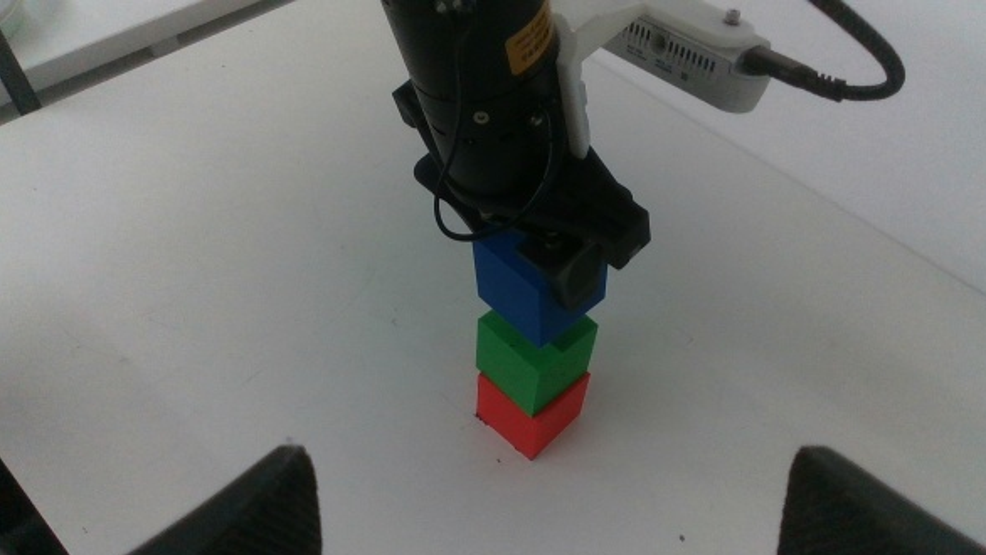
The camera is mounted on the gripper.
Along the gripper's pointing direction, would the blue cube at (535,288) lie beyond a 10 cm advance?
[A] No
[B] Yes
B
